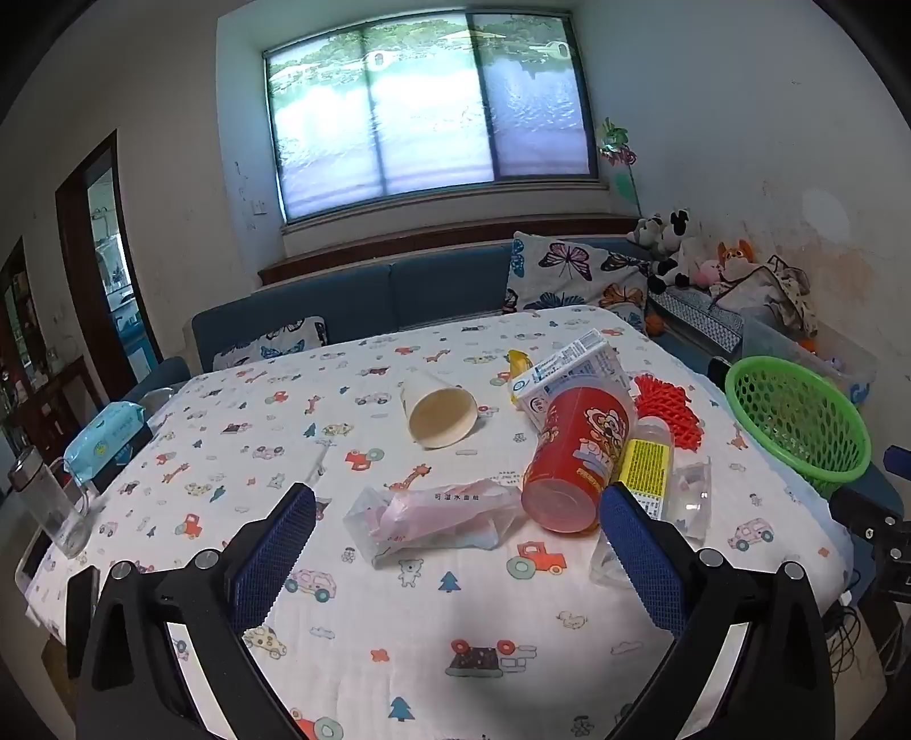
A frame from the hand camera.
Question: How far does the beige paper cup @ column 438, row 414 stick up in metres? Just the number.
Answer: 0.065

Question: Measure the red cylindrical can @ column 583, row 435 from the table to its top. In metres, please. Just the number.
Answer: 0.082

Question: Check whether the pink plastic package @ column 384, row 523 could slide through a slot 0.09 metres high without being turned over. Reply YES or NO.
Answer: YES

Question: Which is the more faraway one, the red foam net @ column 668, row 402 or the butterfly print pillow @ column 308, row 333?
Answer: butterfly print pillow

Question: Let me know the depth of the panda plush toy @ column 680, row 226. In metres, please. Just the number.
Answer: 1.094

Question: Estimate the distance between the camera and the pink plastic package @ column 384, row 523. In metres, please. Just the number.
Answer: 0.220

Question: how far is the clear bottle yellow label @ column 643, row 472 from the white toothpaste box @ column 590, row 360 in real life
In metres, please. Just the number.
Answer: 0.124

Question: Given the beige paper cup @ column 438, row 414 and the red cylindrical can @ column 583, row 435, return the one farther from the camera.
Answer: beige paper cup

